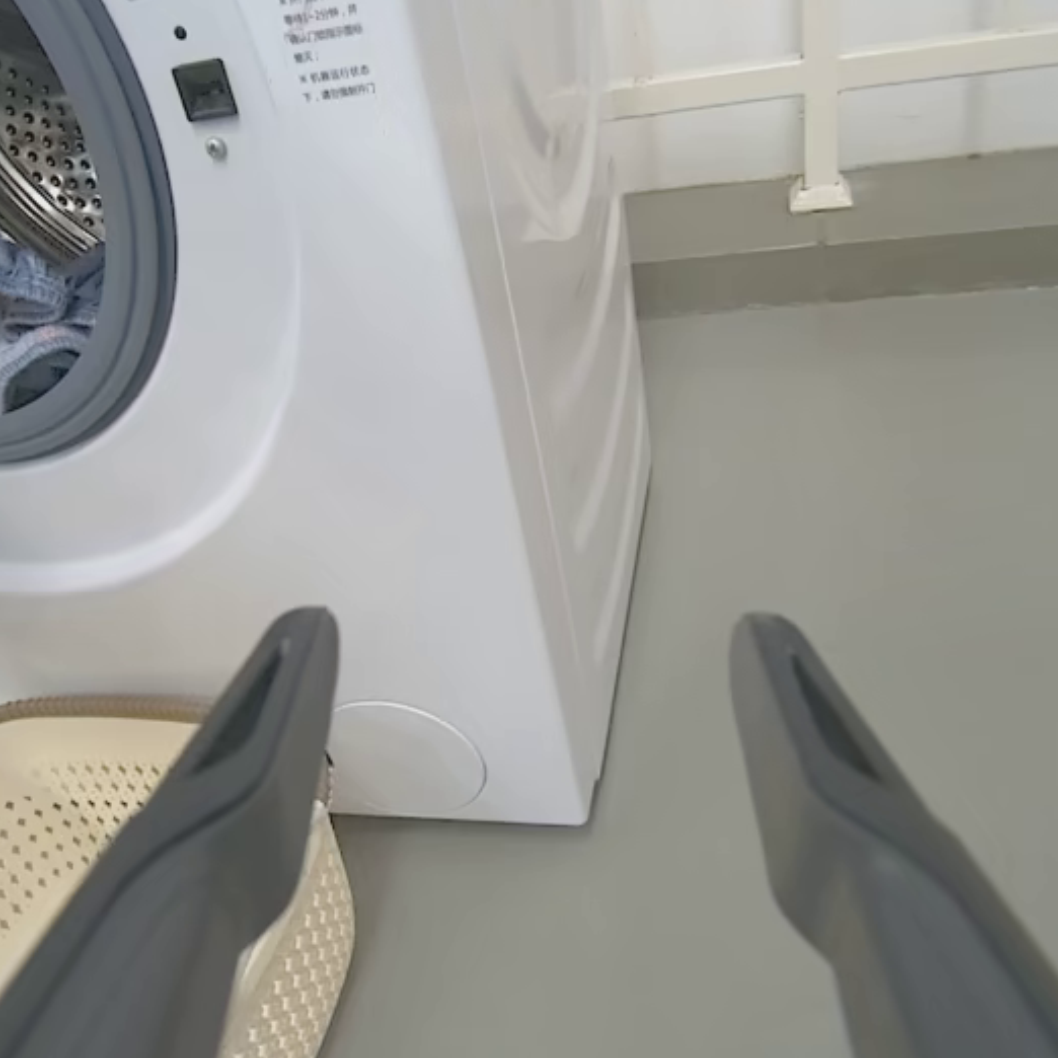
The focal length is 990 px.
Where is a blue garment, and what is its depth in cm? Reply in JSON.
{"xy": [5, 309], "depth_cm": 51.1}
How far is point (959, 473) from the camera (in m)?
0.823
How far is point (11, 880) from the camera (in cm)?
61.7
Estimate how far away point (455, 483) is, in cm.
44.8
